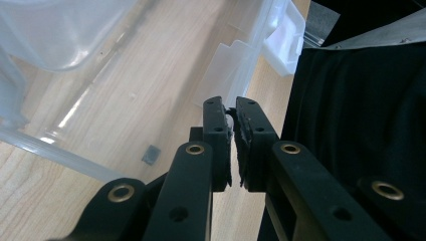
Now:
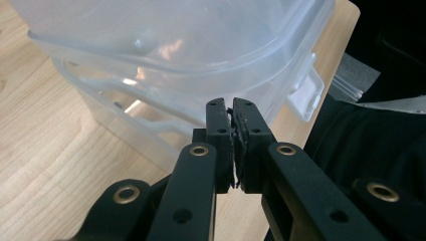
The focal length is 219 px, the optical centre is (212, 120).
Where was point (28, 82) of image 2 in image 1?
out of view
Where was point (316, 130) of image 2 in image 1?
[296, 84]
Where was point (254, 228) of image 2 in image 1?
[246, 220]
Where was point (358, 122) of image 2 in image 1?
[340, 66]
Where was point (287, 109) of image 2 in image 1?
[261, 65]
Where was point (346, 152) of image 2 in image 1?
[334, 104]
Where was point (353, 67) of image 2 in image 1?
[312, 16]
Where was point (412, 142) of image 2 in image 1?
[409, 78]
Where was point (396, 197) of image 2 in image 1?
on the gripper
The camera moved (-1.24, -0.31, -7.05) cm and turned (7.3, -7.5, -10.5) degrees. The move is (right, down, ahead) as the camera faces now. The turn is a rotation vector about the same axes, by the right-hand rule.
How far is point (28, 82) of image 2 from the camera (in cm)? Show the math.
Same point in image 1: out of view, so can't triangulate
Estimated depth ≈ 25.9 cm
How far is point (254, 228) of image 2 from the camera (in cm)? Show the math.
Same point in image 1: (246, 220)
Lens distortion: small
Without the rotation = (246, 220) rotated by (-7.3, 7.5, 10.5) degrees = (256, 267)
Parallax in y = 267 − 228 = 39 px
Pixels from centre = 267 − 120 = 147 px
Depth = (focal length × move down − pixels from centre × move ahead) / parallax = (219 × (-0.31) − 147 × (-7.05)) / 39 = (-67.89 − (-1036.35)) / 39 = 968.46 / 39 = 24.8 cm
